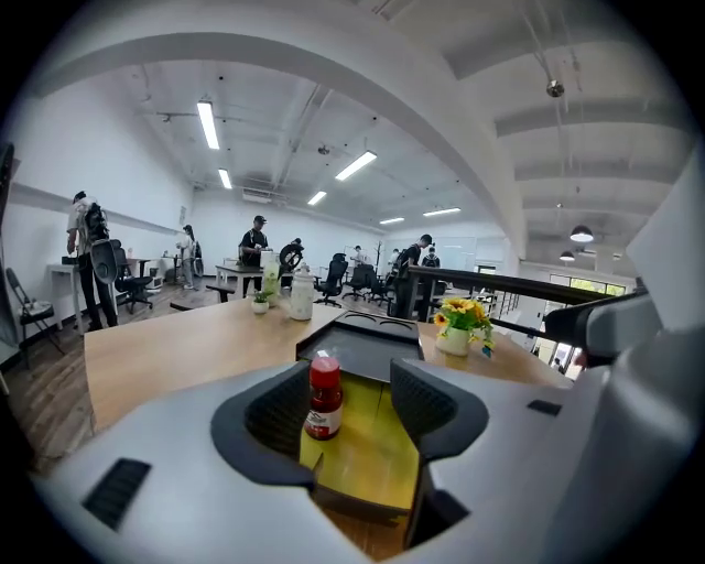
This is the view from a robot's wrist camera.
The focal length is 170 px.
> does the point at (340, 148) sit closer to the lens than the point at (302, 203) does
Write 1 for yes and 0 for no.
1
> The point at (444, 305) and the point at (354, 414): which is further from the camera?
The point at (444, 305)
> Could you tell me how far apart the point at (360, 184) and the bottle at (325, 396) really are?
Approximately 5.34 m
